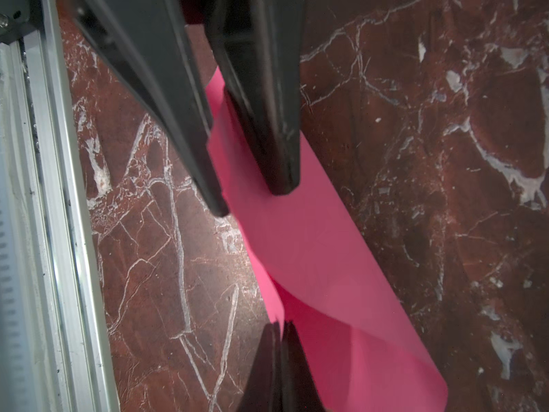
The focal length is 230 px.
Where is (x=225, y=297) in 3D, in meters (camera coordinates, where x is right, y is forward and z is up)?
(-0.039, 0.187, -0.068)

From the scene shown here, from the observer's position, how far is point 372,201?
157 millimetres

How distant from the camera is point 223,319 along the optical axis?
189 millimetres

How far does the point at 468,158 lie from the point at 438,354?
11.8 centimetres

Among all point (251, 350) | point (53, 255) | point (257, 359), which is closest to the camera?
point (257, 359)

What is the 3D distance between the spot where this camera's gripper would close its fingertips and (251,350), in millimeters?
105

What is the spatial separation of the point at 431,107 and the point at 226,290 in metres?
0.189

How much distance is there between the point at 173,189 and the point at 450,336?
223 mm

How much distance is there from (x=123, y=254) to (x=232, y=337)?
122 mm

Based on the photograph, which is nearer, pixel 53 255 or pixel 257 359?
pixel 257 359

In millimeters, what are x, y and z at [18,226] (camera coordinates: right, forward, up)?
(-265, 243, -19)

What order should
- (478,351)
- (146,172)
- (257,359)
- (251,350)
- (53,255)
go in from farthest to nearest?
(53,255) → (146,172) → (251,350) → (478,351) → (257,359)

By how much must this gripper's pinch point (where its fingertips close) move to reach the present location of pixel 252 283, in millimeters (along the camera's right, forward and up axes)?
(-19, 85, -6)

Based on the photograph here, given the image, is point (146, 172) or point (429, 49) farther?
point (146, 172)

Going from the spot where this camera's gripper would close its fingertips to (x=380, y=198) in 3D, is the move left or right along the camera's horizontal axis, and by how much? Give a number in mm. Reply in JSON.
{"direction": "right", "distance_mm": 70}

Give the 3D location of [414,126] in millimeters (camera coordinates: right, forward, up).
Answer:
(92, 149, 48)

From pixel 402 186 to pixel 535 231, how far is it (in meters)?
0.076

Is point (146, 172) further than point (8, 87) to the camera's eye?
No

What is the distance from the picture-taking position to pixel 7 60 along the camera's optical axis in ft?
0.790

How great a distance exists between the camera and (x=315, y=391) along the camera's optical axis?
0.063 m

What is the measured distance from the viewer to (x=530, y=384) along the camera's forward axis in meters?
0.136

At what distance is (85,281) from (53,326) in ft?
0.196

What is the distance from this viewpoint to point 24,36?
24.0cm

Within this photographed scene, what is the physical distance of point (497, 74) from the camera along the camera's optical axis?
13.7 cm

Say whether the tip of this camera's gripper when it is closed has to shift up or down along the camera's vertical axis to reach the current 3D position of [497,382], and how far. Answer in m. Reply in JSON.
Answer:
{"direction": "down", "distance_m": 0.051}

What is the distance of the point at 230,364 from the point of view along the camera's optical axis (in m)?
0.188
